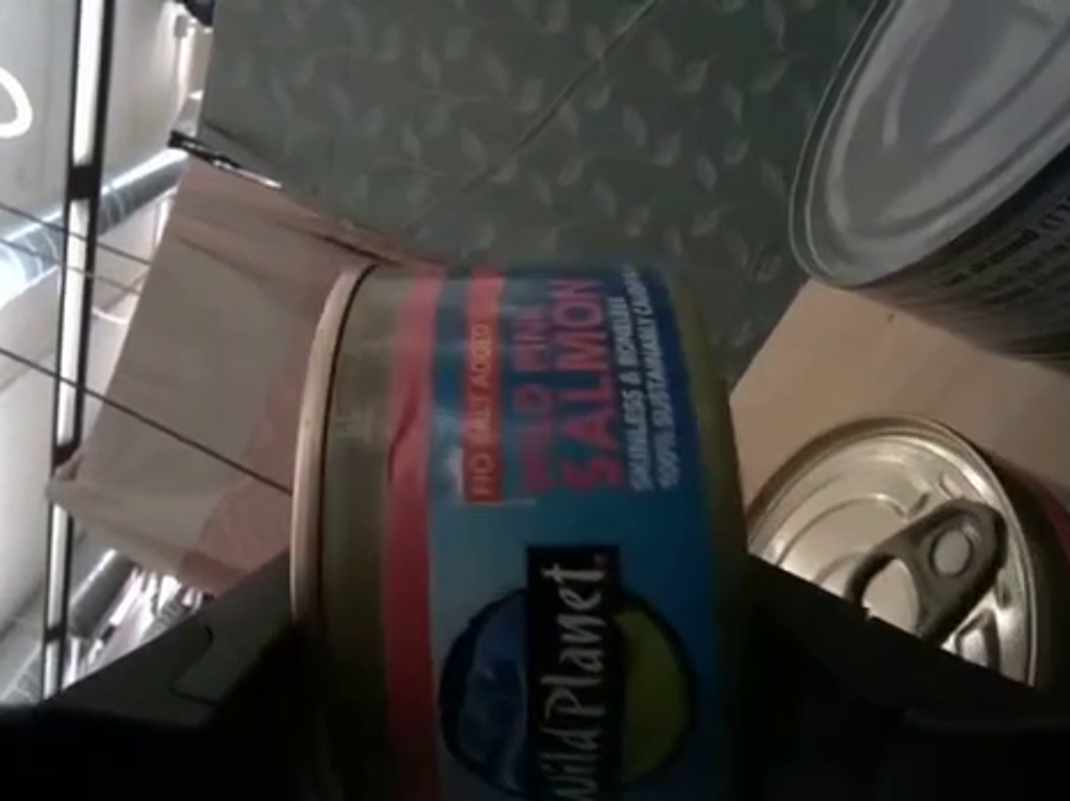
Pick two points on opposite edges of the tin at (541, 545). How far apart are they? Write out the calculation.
Real size ≈ 4.6 cm
Opposite edges: (293, 545), (744, 545)
Size in the image = 744 − 293 = 451 px
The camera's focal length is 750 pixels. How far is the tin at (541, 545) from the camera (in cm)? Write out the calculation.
Depth = focal length × real size ÷ size in the image = 750 × 4.6 ÷ 451 = 7.6 cm
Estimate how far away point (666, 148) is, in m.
1.501
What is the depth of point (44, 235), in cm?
278.7
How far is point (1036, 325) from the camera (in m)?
0.110
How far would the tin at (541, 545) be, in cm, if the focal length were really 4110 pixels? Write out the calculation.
Depth = focal length × real size ÷ size in the image = 4110 × 4.6 ÷ 451 = 41.9 cm
